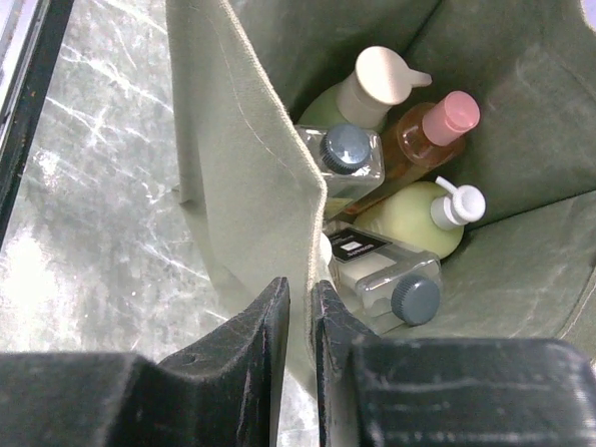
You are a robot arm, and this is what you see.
Operator: Guess how far the bag @ (x=527, y=275) is from the lens. A rough figure will do.
Robot: 11 inches
Operator: left or right of the gripper, the bag @ (x=527, y=275)?
Robot: Right
